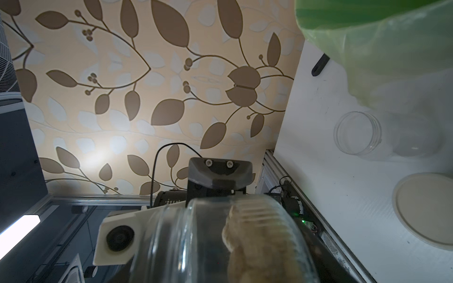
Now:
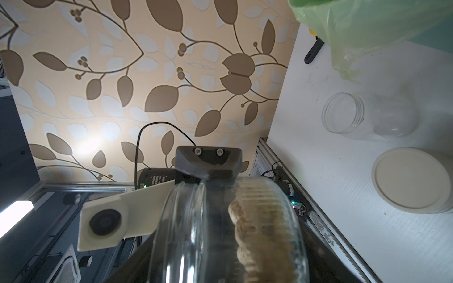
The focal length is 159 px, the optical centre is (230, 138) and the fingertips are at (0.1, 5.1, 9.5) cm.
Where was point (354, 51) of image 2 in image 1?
[372, 78]
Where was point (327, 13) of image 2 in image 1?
[343, 39]
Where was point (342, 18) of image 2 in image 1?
[360, 45]
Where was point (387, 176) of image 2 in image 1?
[410, 204]
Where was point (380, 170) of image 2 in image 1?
[401, 196]
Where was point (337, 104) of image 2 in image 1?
[349, 122]
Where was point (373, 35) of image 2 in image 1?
[396, 62]
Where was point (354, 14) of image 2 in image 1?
[375, 42]
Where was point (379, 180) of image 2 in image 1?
[400, 207]
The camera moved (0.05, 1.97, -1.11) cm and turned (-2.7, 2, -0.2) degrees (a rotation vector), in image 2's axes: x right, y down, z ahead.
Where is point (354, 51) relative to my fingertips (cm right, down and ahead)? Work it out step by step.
In image 1: (372, 78)
Lens distortion: small, but non-square pixels can throw off triangulation
Depth: about 13.3 cm
Right of the camera: about 10.4 cm
Down from the camera: about -6.9 cm
From the fingertips = (right, down, depth) - fingertips = (10.4, -6.9, 13.3) - (0.1, 5.1, 9.5) = (10.3, -12.0, 3.8) cm
Between the fingers? no
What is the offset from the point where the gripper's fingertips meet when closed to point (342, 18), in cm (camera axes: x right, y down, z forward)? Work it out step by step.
In image 1: (360, 45)
Lens distortion: small, but non-square pixels can throw off triangulation
Depth: about 11.2 cm
Right of the camera: about 7.9 cm
Down from the camera: about -7.9 cm
From the fingertips = (right, down, depth) - fingertips = (7.9, -7.9, 11.2) - (0.1, 5.1, 9.5) = (7.8, -13.0, 1.7) cm
Between the fingers? no
